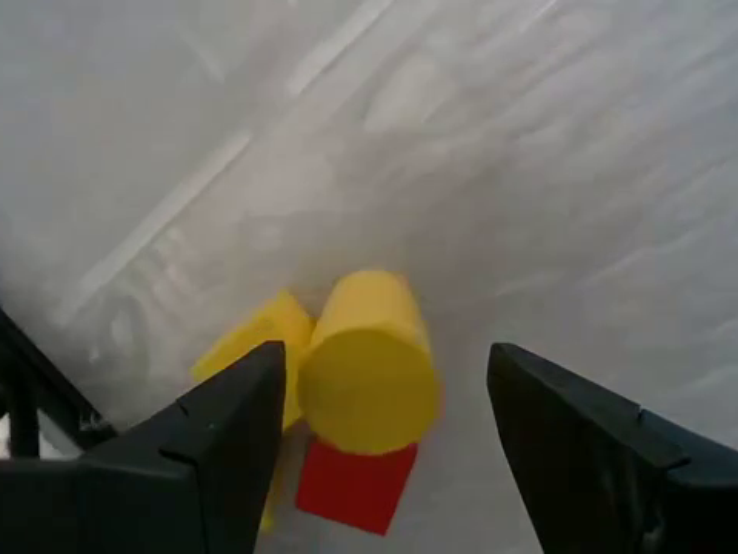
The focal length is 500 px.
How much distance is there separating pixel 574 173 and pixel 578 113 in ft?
0.057

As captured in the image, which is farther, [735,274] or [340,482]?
[735,274]

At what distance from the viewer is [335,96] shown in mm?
151

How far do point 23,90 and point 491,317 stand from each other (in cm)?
16.7

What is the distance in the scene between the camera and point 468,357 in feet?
0.548

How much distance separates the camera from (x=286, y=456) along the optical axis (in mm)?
170

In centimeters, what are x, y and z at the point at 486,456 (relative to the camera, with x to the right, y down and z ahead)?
(4.0, 6.2, 17.4)

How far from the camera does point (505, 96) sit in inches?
5.96

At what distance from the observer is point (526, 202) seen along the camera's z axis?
157 mm

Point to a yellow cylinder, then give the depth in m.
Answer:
(368,362), 0.102 m

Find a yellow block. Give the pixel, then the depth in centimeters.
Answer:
(274, 322), 14.7 centimeters

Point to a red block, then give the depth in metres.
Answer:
(354, 480), 0.138 metres

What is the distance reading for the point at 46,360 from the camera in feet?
0.543

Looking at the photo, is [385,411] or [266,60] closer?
[385,411]

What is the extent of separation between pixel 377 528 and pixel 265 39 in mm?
147

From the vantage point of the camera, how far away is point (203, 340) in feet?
0.544

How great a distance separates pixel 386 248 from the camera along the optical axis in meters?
0.160

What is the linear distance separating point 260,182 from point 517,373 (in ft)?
0.328

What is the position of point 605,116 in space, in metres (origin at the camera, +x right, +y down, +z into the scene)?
(0.069, -0.047, 0.153)

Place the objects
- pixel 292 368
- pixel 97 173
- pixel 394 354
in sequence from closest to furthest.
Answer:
pixel 394 354
pixel 292 368
pixel 97 173
